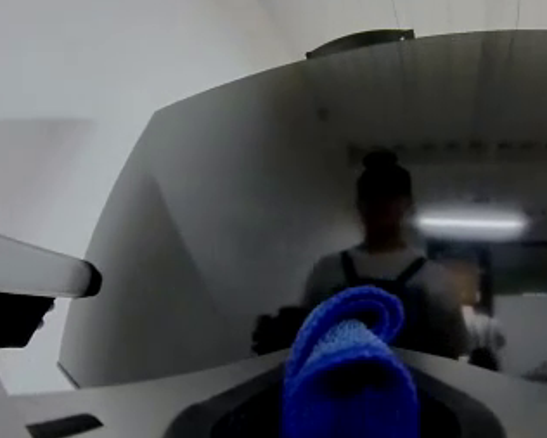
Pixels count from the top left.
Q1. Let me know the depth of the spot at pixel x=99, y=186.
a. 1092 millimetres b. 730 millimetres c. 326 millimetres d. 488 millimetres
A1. b

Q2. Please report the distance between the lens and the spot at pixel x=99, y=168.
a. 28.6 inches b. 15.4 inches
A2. a

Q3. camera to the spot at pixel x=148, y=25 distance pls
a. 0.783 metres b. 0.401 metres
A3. a

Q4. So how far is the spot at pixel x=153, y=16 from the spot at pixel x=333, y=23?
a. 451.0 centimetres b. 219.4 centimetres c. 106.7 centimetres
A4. c

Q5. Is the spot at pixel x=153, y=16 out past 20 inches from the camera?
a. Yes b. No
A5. a

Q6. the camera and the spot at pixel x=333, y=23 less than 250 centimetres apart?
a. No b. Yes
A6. b

